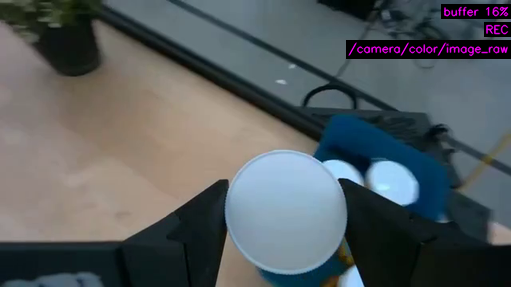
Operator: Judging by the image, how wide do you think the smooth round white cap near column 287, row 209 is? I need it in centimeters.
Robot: around 4.4 cm
